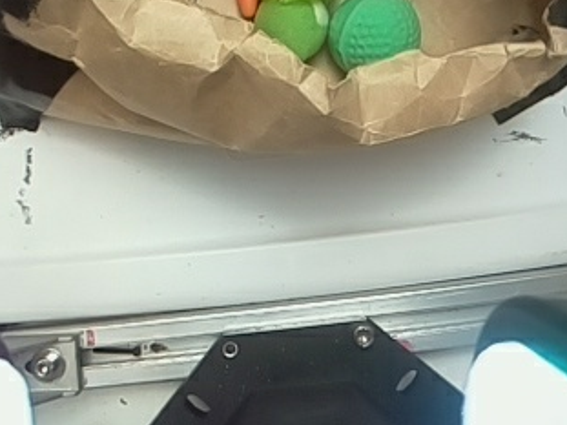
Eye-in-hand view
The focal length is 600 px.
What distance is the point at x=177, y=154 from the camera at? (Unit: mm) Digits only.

290

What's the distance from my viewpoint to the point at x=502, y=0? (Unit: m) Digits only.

0.286

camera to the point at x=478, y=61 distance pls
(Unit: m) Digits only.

0.202

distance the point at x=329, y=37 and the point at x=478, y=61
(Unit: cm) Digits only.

8.1

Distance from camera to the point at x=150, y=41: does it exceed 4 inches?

Yep

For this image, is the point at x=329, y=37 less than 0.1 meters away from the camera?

Nope

